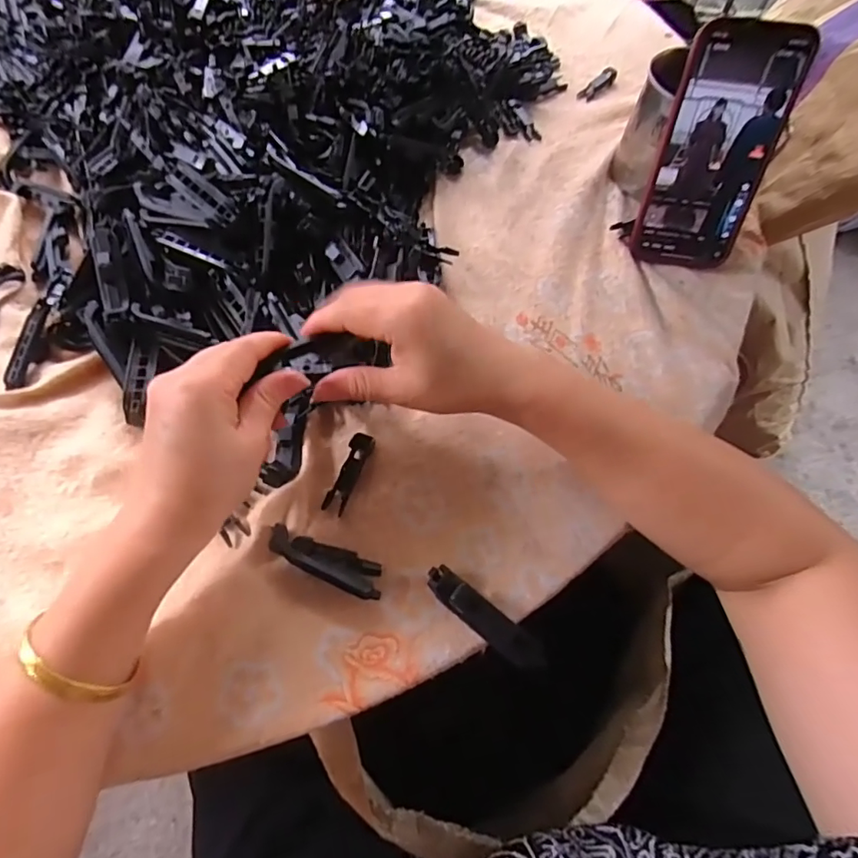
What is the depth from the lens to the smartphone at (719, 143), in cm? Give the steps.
Edge pixels: (766, 20), (665, 263)
True size parallel to the image plane ≈ 19.1 cm
Apparent size = sqrt((766 - 665)^2 + (263 - 20)^2) = 263 px
Focal length ≈ 510 px
Depth = focal length * true size / apparent size = 510 * 19.1 / 263 = 37.0 cm
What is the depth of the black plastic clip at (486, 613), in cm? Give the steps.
Edge pixels: (428, 574), (545, 667)
True size parallel to the image plane ≈ 8.7 cm
Apparent size = sqrt((545 - 428)^2 + (667 - 574)^2) = 149 px
Depth = focal length * true size / apparent size = 510 * 8.7 / 149 = 29.8 cm
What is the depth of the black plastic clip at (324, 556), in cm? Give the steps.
Edge pixels: (268, 539), (380, 594)
True size parallel to the image plane ≈ 7.6 cm
Apparent size = sqrt((380 - 268)^2 + (594 - 539)^2) = 125 px
Depth = focal length * true size / apparent size = 510 * 7.6 / 125 = 31.0 cm
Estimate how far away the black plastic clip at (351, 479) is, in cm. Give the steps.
Edge pixels: (372, 436), (337, 515)
True size parallel to the image plane ≈ 5.6 cm
Apparent size = sqrt((372 - 337)^2 + (515 - 436)^2) = 86 px
Depth = focal length * true size / apparent size = 510 * 5.6 / 86 = 33.2 cm
